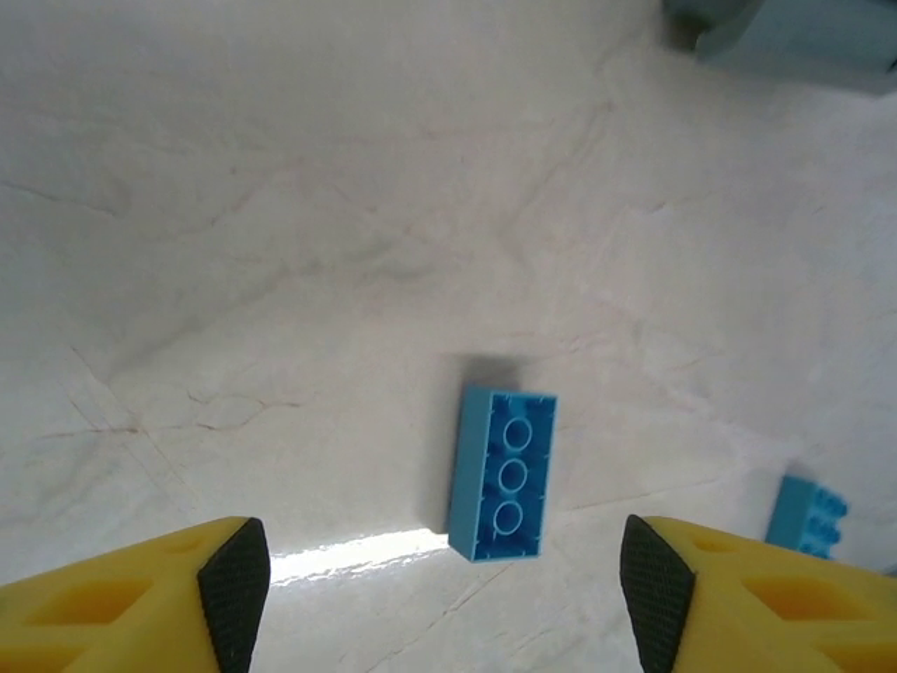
- To grasp the blue brick at 499,487, what opening width is needed (centimetres)?
- Maybe 3.7 centimetres.
- Compute the real length of the blue brick at 499,487. (Unit: centimetres)
- I'd guess 6.4 centimetres.
- How far does the camera sit from the blue brick at 499,487 (centimetres)?
- Looks like 20.8 centimetres.
